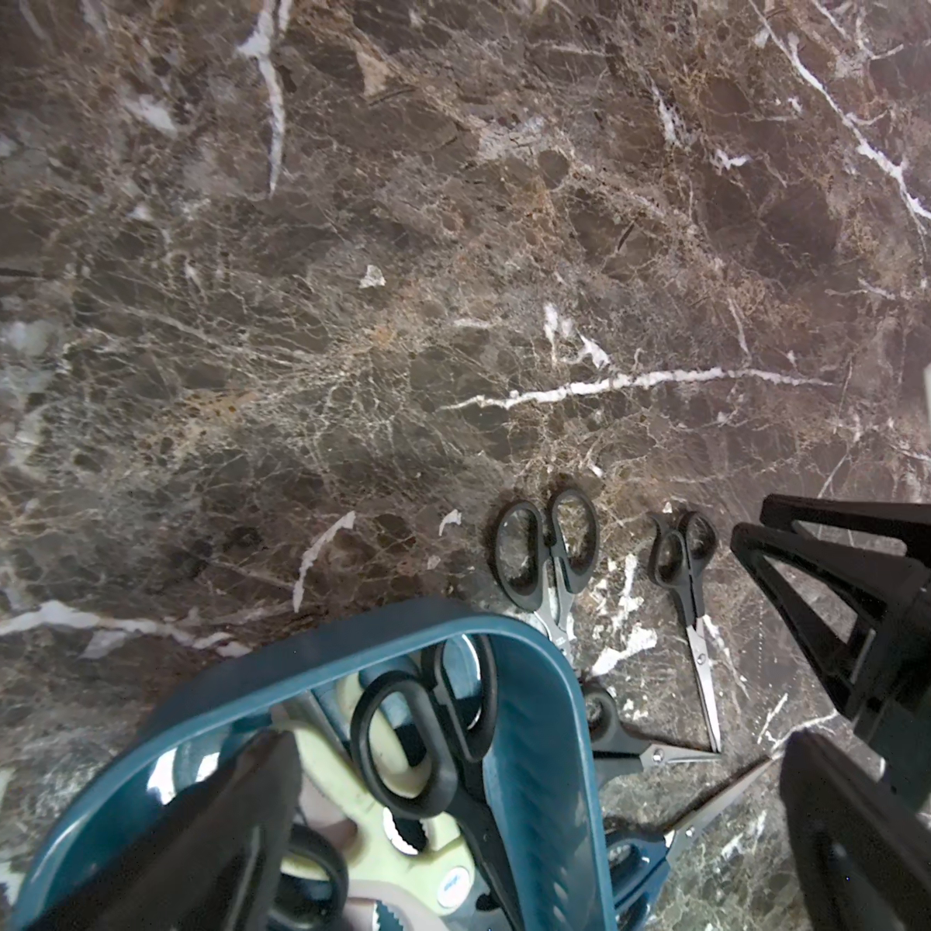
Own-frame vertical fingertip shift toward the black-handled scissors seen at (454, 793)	down
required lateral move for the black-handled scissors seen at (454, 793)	left
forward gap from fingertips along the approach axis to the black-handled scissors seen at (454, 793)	0.07 m
